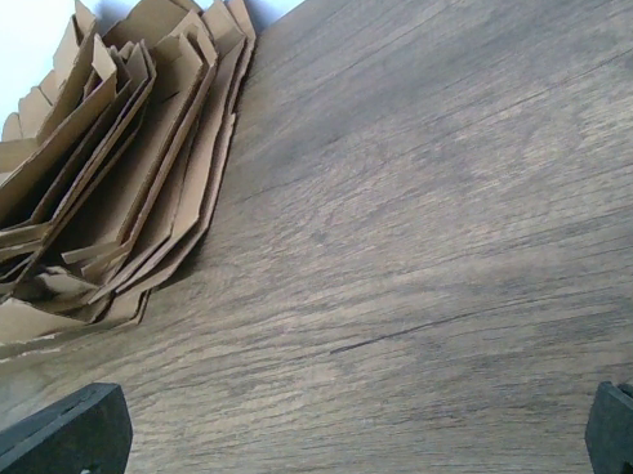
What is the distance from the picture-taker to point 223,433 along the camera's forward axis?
270 mm

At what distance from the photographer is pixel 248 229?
0.360m

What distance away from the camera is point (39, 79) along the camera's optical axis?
686 mm

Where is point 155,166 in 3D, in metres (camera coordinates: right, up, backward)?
(-0.140, 0.062, -0.449)

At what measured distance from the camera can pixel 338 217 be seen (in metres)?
0.300

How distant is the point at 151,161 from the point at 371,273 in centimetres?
29.5

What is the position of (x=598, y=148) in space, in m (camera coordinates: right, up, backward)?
(0.121, 0.038, -0.206)

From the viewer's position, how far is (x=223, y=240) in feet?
1.227

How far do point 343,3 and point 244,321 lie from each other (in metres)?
0.309

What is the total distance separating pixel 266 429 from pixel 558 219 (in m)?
0.170

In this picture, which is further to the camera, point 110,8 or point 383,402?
point 110,8

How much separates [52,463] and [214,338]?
248 mm

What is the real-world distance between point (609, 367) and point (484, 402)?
0.151 feet

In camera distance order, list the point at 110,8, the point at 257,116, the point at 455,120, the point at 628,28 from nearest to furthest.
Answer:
the point at 628,28 → the point at 455,120 → the point at 257,116 → the point at 110,8

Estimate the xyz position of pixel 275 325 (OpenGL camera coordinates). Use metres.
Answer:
(-0.023, -0.050, -0.288)

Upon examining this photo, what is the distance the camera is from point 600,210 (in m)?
0.192

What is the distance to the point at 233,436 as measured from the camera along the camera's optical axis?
264 millimetres

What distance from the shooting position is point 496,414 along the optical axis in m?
0.180

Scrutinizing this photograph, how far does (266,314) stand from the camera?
298 millimetres

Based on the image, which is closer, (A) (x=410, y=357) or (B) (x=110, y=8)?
(A) (x=410, y=357)

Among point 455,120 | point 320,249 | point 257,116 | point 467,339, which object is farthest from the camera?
point 257,116

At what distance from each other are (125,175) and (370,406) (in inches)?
14.93

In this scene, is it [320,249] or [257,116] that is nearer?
[320,249]
